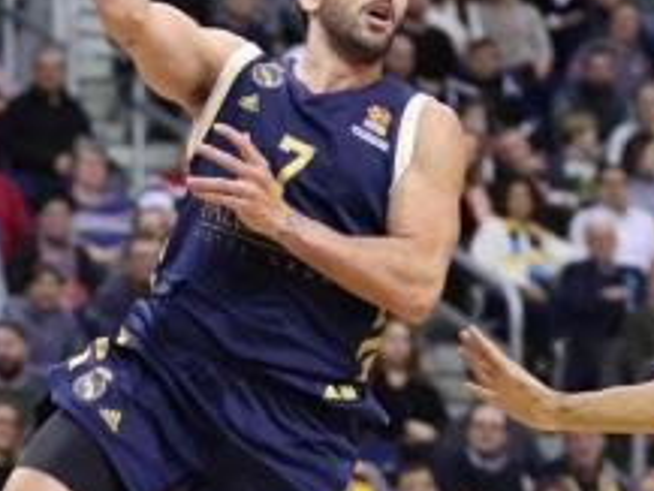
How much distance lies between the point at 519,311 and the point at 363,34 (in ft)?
32.7

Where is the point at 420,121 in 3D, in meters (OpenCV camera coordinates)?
(0.22, -0.30, 8.11)

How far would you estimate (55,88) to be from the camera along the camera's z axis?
18.8 metres

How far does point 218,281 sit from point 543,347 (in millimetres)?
10588

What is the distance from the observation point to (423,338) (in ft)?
63.3

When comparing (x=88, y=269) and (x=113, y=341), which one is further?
(x=88, y=269)

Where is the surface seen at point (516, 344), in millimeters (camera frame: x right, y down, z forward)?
(1014, 532, 17998)

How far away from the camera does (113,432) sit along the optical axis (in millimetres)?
7860

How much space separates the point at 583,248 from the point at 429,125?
1125 centimetres

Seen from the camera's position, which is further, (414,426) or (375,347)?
(414,426)

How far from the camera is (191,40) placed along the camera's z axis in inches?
317

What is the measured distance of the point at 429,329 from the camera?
63.3 feet

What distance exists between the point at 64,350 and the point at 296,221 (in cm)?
912

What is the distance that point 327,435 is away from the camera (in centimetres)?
810

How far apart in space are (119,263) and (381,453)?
5.45 ft

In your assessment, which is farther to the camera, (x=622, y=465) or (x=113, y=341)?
(x=622, y=465)

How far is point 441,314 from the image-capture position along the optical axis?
18.9m

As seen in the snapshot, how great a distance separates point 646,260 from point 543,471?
2784 millimetres

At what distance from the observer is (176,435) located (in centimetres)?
794

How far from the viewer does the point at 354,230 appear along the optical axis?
26.3 ft

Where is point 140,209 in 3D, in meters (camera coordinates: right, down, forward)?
(-0.97, -0.19, 17.50)
